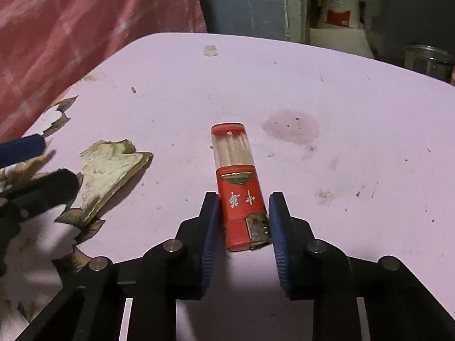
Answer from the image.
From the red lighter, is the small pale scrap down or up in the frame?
up
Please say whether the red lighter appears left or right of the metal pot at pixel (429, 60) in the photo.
left
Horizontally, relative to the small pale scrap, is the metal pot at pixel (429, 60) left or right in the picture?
right
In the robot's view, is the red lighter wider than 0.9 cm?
yes
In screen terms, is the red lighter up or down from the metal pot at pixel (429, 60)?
down
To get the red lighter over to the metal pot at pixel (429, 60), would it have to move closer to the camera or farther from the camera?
farther
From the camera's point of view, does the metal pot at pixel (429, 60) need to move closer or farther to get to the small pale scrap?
closer
